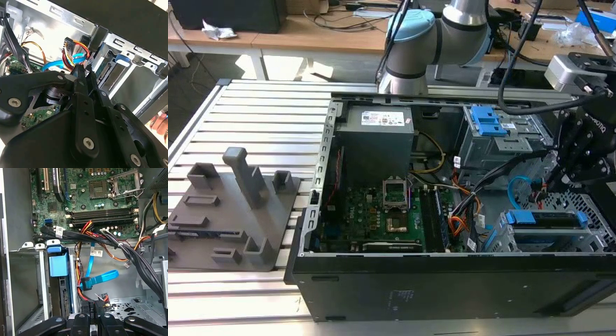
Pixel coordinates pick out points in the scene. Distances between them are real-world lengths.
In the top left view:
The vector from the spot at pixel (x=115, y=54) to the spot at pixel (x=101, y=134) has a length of 10.8 centimetres.
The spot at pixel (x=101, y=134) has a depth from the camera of 8.3 centimetres.
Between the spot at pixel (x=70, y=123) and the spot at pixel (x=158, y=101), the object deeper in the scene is the spot at pixel (x=158, y=101).
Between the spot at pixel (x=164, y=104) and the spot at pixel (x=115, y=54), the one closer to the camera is the spot at pixel (x=115, y=54).
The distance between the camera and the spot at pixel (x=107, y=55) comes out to 18.6 centimetres.
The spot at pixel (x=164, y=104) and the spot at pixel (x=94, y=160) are 16.0 centimetres apart.
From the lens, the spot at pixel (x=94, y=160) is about 6.5 centimetres away.
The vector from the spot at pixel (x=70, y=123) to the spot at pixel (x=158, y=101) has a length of 15.0 centimetres.
